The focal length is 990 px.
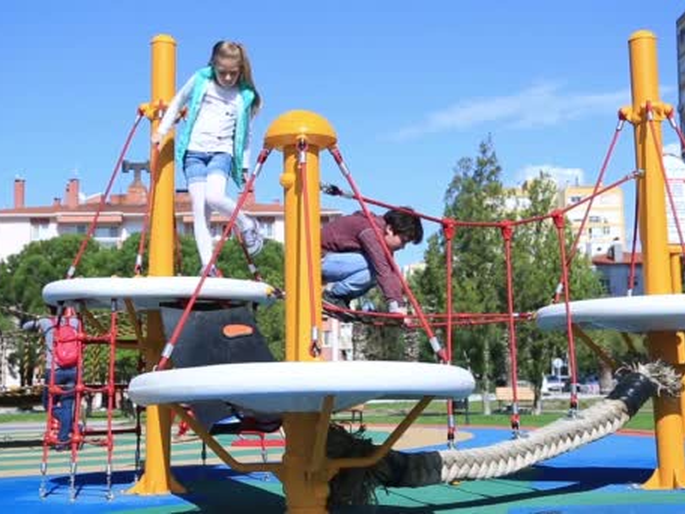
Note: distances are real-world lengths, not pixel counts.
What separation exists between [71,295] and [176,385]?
293 cm

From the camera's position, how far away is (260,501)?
8.28 metres

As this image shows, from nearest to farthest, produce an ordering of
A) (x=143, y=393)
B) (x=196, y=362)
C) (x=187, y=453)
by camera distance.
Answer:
(x=143, y=393)
(x=196, y=362)
(x=187, y=453)

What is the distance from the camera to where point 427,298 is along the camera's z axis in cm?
2971

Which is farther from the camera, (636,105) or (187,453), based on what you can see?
(187,453)

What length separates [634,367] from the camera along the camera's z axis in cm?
869

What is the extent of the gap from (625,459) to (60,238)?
56603 mm

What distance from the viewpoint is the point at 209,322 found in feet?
24.5

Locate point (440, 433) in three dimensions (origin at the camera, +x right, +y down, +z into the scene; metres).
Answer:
(1.85, 3.33, 18.72)

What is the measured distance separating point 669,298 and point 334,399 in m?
3.50

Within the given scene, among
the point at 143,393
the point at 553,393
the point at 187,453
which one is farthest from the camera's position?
the point at 553,393

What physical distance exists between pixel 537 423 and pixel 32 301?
44268 millimetres

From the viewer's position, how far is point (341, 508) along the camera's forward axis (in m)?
5.93

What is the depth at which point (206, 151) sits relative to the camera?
7.84m

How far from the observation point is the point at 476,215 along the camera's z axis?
102 feet

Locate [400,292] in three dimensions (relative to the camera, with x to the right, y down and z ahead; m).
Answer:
(0.42, 0.25, 7.14)

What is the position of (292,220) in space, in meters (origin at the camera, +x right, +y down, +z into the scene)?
(-0.29, -0.21, 5.80)

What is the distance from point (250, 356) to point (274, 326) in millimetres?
35050

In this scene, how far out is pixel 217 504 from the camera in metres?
8.13

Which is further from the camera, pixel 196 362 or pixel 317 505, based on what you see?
pixel 196 362

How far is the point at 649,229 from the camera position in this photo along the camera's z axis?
28.8ft

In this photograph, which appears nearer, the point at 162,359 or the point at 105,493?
the point at 162,359

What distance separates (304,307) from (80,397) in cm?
320
